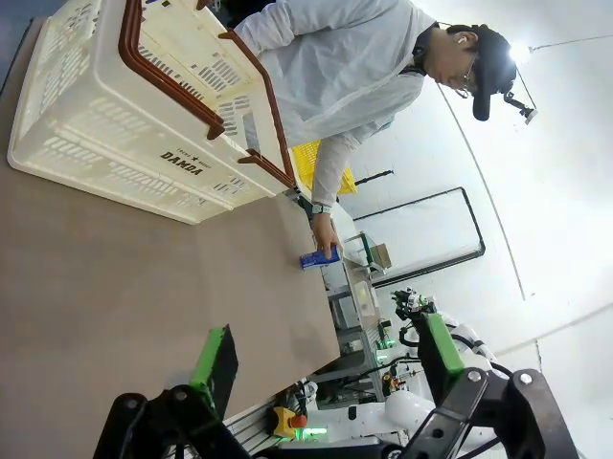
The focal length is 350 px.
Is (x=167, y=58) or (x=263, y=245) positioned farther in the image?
(x=263, y=245)

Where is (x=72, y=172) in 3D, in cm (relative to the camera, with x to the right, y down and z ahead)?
(-27.2, -7.2, 33.3)

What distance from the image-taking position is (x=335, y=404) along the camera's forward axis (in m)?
2.798

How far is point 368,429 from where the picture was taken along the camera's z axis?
0.957 m

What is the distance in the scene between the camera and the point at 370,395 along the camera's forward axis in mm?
2655

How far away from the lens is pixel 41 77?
11.02 inches

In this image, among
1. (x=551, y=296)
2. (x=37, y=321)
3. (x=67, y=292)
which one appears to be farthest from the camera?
(x=551, y=296)

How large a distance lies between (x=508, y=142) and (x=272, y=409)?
14.121 feet

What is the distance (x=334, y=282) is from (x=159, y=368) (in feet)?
13.047

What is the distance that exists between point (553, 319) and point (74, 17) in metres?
4.677

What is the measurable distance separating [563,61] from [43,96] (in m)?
5.540

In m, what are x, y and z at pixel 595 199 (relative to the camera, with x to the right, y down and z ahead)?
(3.656, -0.452, 3.305)

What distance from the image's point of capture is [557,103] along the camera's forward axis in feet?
11.595

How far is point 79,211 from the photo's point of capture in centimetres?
36.9

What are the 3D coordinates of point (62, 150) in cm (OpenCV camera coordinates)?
(-25.7, -8.9, 29.4)

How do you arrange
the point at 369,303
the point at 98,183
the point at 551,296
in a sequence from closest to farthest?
the point at 98,183 < the point at 369,303 < the point at 551,296

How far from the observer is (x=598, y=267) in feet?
10.517

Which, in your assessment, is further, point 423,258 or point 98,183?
point 423,258

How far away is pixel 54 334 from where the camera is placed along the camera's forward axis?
0.936 ft

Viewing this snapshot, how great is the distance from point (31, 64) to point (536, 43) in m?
5.432

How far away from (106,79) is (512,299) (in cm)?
440.6

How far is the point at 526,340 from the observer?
3483 millimetres

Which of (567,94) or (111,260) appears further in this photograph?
(567,94)
